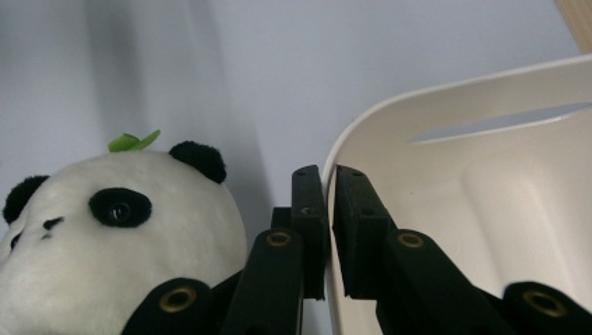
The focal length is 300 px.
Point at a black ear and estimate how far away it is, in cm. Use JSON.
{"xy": [200, 157], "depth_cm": 18.6}
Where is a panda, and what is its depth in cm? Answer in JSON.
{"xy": [124, 224], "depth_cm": 14.5}
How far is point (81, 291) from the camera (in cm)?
12.7
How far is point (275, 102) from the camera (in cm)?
25.7
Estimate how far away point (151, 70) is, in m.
0.274
